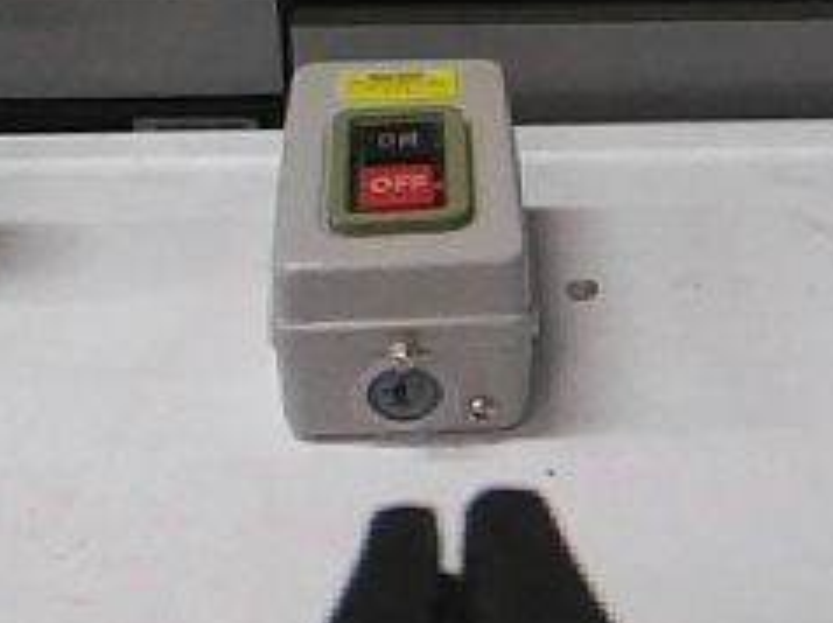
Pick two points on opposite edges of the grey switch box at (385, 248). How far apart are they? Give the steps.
True size ≈ 5.5 cm
Edge pixels: (274, 248), (526, 248)
Apparent size = 526 - 274 = 252 px
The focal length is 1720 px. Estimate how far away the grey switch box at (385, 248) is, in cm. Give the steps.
Distance from the camera = focal length · true size / apparent size = 1720 · 5.5 / 252 = 37.5 cm
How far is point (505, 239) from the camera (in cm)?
37.7
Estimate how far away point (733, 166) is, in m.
0.503
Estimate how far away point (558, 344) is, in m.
0.426
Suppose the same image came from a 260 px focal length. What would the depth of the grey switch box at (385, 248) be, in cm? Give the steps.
Distance from the camera = focal length · true size / apparent size = 260 · 5.5 / 252 = 5.7 cm
